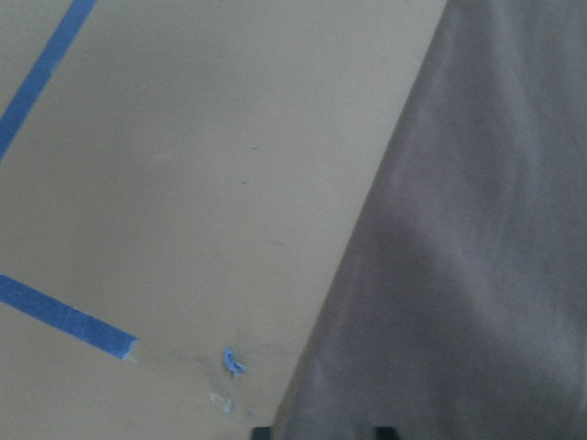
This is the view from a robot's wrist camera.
The z-distance from the camera to point (127, 235) is 18.1 cm.
From point (127, 235) to point (14, 157) it is 6.2 cm.
Point (14, 157) is at a depth of 18.6 cm.
The scene depth at point (258, 277) is 17.9 cm.
The distance between the lens and point (125, 184) is 18.5 cm.
The scene depth at point (136, 51) is 19.6 cm.
Measured from the camera, point (141, 271) is 17.9 cm away.
The camera sees point (393, 257) at a depth of 18.0 cm.
